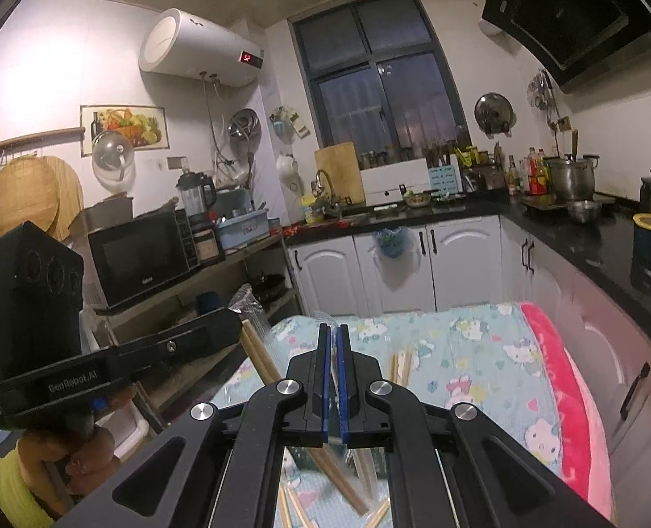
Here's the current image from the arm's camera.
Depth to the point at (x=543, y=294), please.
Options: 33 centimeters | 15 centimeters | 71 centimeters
71 centimeters
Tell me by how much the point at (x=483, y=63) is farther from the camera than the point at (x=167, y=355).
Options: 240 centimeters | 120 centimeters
120 centimeters
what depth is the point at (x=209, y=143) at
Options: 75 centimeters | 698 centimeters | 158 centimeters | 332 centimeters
158 centimeters
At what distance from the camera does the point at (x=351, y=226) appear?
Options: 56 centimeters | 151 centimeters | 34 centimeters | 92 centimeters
151 centimeters
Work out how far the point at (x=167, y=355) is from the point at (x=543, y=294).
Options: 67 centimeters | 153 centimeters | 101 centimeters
101 centimeters
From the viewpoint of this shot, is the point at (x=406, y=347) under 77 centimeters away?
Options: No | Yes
Yes
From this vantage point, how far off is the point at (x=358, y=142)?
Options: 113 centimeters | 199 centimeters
199 centimeters
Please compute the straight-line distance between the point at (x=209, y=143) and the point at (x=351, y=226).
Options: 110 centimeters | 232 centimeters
110 centimeters
